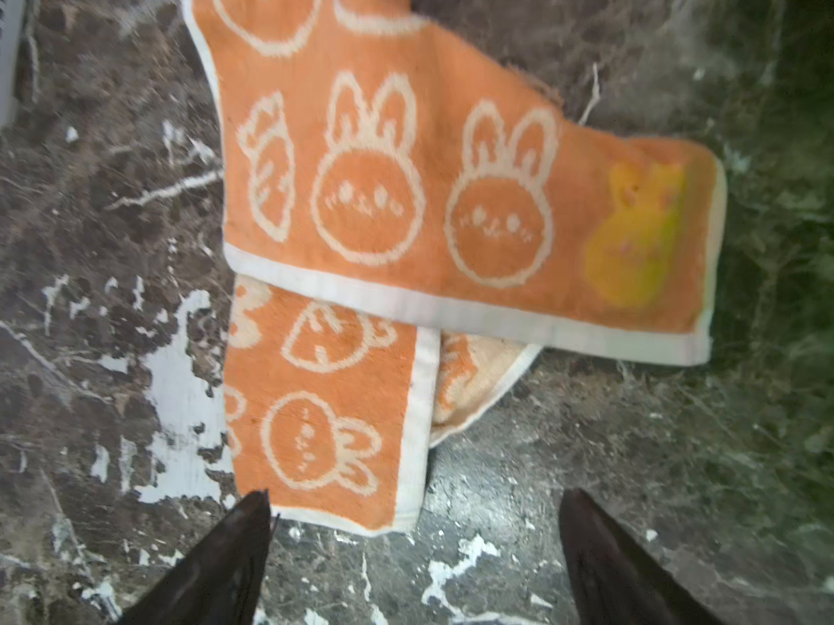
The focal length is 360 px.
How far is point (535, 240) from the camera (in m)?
0.15
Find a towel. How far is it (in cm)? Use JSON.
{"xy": [427, 208], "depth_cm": 14.2}
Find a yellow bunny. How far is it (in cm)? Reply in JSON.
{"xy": [626, 253], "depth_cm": 14.5}
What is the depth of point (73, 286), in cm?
24.9
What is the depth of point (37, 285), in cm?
25.9
